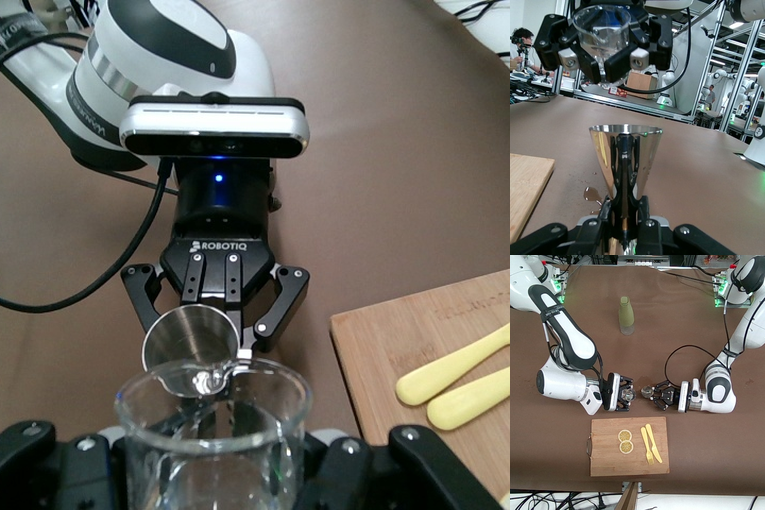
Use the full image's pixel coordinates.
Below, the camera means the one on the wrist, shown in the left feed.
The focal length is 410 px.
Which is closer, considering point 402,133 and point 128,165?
point 128,165

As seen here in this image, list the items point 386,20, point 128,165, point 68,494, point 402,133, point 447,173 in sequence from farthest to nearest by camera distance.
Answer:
point 386,20, point 402,133, point 447,173, point 128,165, point 68,494

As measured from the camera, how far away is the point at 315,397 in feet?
1.09

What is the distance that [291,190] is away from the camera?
498mm

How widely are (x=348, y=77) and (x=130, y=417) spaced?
25.19 inches

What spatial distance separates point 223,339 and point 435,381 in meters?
0.16

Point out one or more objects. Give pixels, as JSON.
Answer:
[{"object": "glass beaker", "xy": [214, 419]}]

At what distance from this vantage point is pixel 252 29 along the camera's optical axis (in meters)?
0.84

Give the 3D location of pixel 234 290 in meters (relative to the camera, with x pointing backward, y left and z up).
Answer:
(-0.246, 0.012, -0.021)

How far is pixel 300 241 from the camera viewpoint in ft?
1.45

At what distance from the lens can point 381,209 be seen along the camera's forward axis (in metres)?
0.45

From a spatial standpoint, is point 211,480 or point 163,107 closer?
point 211,480

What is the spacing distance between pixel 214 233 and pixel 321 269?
0.550 ft

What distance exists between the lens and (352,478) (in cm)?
9.6

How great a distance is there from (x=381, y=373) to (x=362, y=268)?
0.386ft

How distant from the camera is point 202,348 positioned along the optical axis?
24.3 centimetres

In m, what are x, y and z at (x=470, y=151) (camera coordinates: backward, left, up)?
(-0.470, -0.249, 0.120)

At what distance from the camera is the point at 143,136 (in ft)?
0.77
